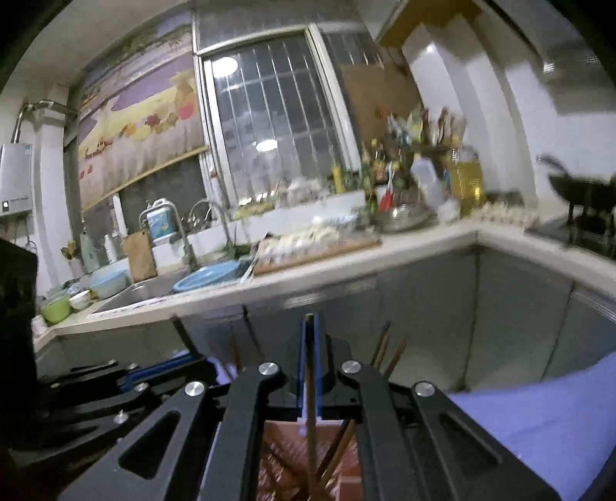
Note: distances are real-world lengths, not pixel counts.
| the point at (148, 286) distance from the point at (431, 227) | 124cm. |
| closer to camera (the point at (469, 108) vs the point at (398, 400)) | The point at (398, 400). |
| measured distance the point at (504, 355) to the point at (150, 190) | 179cm. |
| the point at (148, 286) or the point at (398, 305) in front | The point at (398, 305). |
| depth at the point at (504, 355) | 54cm. |
